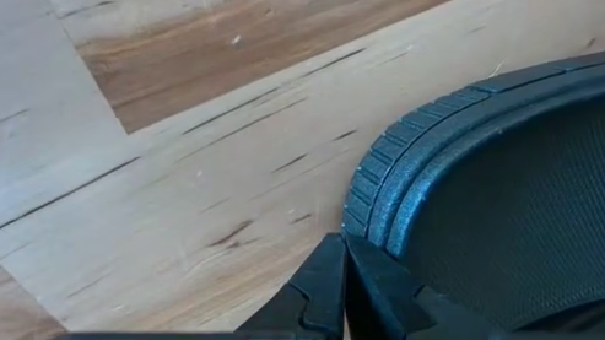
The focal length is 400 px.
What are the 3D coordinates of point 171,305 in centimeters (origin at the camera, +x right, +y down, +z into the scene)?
(-3.7, 3.9, 11.3)

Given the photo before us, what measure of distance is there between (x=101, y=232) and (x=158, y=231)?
0.043 ft

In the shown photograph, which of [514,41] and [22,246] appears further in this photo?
[514,41]

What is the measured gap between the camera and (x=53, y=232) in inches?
3.68

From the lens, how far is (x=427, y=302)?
2.58 inches

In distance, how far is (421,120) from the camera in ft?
0.377

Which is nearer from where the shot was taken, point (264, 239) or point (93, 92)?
point (93, 92)

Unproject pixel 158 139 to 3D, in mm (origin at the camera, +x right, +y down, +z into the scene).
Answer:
(-33, -7, 94)

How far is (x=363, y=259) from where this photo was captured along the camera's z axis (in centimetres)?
8.5

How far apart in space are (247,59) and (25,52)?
0.145 ft

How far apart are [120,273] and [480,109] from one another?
110 millimetres

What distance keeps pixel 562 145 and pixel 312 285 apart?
10.2 cm

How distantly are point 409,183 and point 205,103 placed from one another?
0.057m

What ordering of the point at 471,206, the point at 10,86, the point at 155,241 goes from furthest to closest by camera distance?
the point at 471,206, the point at 155,241, the point at 10,86

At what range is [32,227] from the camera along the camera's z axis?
92 mm

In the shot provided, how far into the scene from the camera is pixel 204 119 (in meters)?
0.096

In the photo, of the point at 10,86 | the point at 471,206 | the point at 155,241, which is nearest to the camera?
the point at 10,86

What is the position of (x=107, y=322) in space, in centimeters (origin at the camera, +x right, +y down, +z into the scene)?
(-5.3, 4.2, 10.8)

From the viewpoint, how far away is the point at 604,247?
5.73 inches

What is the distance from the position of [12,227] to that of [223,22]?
6.6cm

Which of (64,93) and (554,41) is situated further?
(554,41)

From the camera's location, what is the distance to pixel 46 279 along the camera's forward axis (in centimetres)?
9.7

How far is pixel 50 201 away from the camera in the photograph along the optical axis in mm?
91
